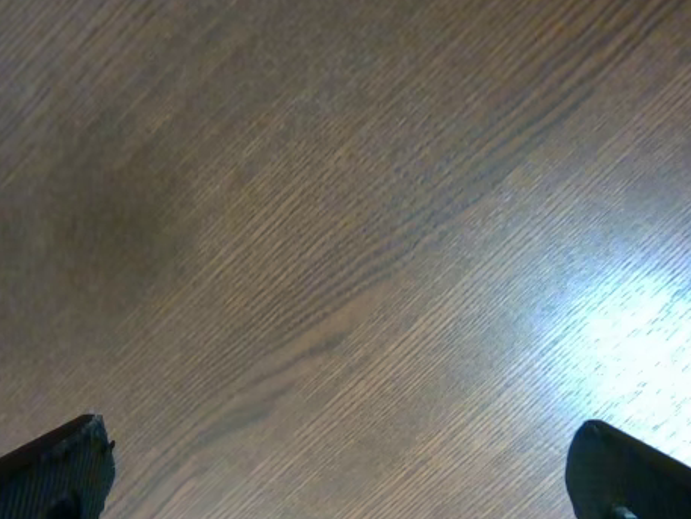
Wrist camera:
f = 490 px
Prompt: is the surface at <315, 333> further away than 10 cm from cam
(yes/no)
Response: Yes

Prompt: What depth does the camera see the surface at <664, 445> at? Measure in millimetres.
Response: Around 247 mm

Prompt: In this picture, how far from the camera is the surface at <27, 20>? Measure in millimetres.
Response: Around 229 mm

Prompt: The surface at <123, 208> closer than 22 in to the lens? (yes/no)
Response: Yes

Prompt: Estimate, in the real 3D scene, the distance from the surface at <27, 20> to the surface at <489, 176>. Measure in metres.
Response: Around 0.232 m

